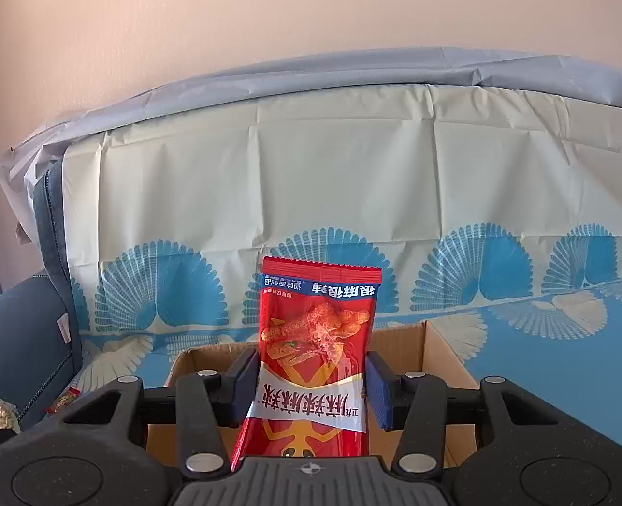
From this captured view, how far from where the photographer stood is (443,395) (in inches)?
3.20

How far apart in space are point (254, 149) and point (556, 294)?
0.674 meters

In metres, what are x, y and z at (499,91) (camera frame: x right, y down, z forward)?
(0.393, -0.343, 0.631)

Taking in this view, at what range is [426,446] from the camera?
0.059 meters

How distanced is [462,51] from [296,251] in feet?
2.003

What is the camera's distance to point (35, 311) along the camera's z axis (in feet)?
1.646

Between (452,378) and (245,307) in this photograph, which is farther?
(245,307)

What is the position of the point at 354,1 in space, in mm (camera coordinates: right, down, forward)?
(101, -588, 692)

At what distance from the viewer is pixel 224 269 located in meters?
0.617

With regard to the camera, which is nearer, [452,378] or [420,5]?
[452,378]

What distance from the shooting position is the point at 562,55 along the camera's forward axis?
682 millimetres

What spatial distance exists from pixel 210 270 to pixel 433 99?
1.706ft

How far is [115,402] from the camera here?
0.078 meters

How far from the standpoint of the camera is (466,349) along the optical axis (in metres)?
0.527

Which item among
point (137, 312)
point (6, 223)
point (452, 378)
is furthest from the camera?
point (6, 223)

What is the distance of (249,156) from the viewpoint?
0.611 m

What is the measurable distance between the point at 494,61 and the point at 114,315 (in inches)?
37.70

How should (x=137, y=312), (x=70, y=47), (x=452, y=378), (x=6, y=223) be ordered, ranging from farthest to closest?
(x=6, y=223)
(x=70, y=47)
(x=137, y=312)
(x=452, y=378)

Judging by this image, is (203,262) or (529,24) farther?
(529,24)

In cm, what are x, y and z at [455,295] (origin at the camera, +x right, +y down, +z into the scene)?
(27.4, 7.9, 64.7)

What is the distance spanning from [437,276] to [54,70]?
3.418ft

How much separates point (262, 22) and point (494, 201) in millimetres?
629

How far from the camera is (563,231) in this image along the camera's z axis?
644 mm
